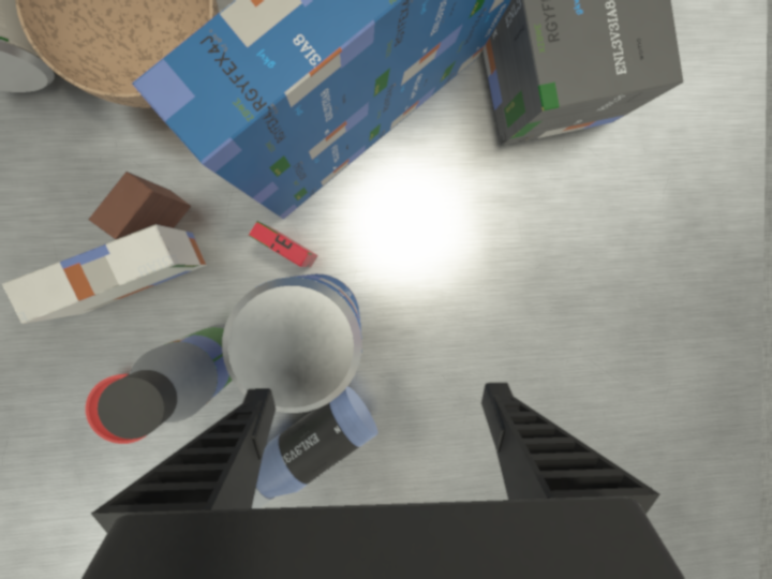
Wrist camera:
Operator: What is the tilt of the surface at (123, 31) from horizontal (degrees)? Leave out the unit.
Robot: 35
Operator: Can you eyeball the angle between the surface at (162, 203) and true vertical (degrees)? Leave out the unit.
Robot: 0
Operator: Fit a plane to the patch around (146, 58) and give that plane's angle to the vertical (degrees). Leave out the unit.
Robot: 90
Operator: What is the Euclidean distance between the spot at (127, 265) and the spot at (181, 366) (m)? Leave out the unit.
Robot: 0.083
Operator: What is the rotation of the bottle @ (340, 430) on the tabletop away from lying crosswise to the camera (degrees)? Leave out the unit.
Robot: 35
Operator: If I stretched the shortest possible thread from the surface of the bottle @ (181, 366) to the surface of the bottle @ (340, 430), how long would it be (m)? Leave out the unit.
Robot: 0.054
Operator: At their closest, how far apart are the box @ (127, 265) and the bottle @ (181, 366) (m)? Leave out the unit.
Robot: 0.045
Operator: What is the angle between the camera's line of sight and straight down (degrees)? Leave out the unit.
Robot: 6
